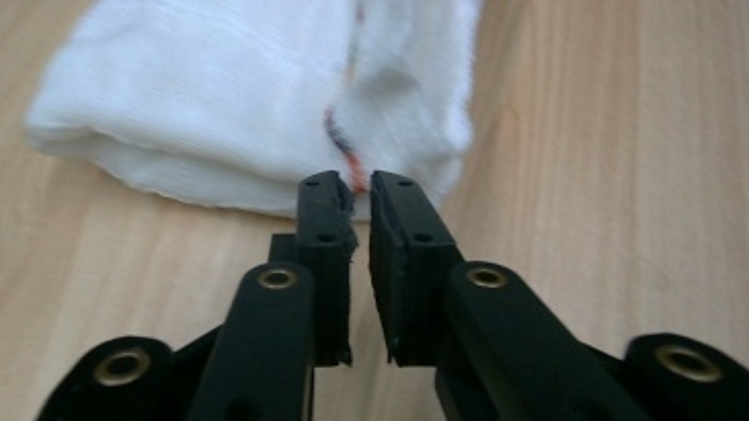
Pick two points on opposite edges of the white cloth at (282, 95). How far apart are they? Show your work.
True size ≈ 12.4 cm
Opposite edges: (37, 95), (468, 95)
Size in pixels = 468 − 37 = 431 px
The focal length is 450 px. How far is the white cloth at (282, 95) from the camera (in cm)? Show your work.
Distance from the camera = focal length × true size / size in pixels = 450 × 12.4 / 431 = 12.9 cm
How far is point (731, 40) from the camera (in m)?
0.15
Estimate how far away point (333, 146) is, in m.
0.12
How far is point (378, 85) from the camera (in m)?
0.13
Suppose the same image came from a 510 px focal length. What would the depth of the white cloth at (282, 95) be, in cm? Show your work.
Distance from the camera = focal length × true size / size in pixels = 510 × 12.4 / 431 = 14.7 cm
